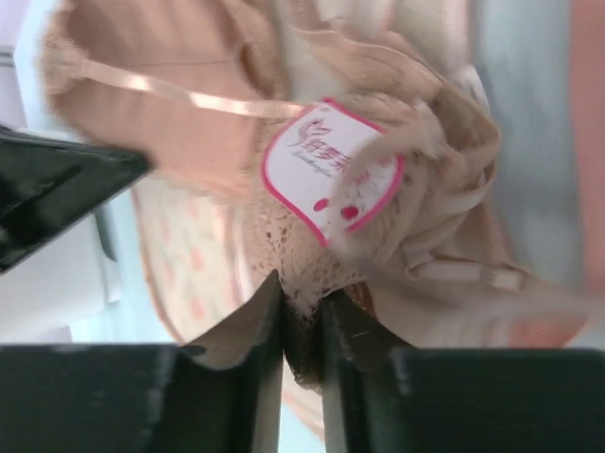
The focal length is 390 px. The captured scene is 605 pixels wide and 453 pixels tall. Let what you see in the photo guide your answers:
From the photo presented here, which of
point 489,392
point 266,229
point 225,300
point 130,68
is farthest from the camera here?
point 225,300

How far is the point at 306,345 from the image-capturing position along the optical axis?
0.117 metres

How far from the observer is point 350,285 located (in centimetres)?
12.1

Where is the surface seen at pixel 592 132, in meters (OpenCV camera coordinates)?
(0.100, -0.032, 0.134)

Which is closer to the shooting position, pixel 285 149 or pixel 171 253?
pixel 285 149

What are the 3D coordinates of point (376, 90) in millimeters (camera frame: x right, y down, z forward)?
(32, -60, 172)

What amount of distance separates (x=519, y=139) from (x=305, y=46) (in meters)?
0.114

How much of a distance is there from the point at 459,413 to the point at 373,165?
0.102 m

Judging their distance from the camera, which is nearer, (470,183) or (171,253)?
(470,183)

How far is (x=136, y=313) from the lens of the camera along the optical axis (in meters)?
0.475

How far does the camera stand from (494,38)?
0.147m

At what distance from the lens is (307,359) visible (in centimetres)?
11.8

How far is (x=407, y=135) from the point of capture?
0.130 metres

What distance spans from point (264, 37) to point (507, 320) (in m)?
0.181

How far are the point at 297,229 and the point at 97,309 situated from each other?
17.77 inches

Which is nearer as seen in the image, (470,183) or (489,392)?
(489,392)

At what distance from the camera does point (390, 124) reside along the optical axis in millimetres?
139

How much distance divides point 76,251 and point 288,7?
40.1 cm

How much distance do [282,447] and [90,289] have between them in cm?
31.1

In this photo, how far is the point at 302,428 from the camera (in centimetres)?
28.2

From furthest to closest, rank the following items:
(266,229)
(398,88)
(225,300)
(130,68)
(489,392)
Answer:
(225,300) > (130,68) > (398,88) > (266,229) > (489,392)

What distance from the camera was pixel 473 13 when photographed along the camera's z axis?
149 mm

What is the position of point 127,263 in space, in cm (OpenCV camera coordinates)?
(-21.1, 4.3, 46.7)
